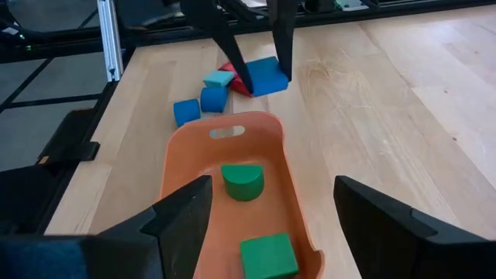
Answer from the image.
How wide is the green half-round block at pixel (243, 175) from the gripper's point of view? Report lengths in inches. Looks like 1.4 in.
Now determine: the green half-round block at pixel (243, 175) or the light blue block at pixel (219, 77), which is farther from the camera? the light blue block
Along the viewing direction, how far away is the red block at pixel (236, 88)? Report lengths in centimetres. Its depth is about 35.0 cm.
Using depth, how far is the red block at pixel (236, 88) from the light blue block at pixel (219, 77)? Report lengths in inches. About 1.1 in apart.
